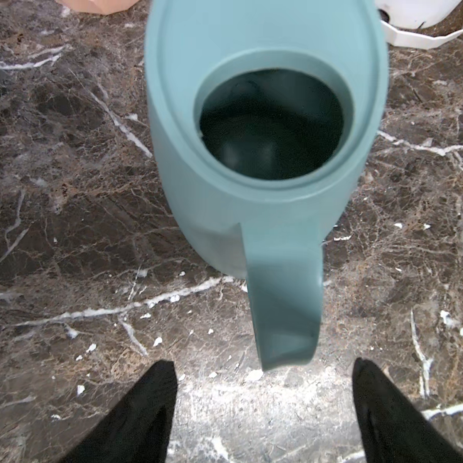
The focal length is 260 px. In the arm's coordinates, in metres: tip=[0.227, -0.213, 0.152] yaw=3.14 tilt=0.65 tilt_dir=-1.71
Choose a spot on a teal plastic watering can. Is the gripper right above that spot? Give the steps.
Teal plastic watering can: pixel (269, 208)
Spot straight below the gripper: (247, 313)
Error right in the image ~ -0.001 m
Error up in the image ~ 0.052 m
Image right, in the arm's axes = (cos(yaw), sin(yaw)) = (cos(3.14), sin(3.14)) = (-1.000, 0.002)
Image up, in the arm's axes = (-sin(yaw), cos(yaw)) = (-0.002, -1.000)
Move = error right * image right + error up * image up = -0.001 * (-1.000, 0.002) + 0.052 * (-0.002, -1.000) = (0.001, -0.052) m
New position = tip + move = (0.227, -0.213) + (0.001, -0.052) = (0.228, -0.265) m
Length of the move = sqrt(0.001**2 + (-0.052)**2) = 0.052 m
Lined up (within 0.02 m)? 0.052 >= 0.02, so no
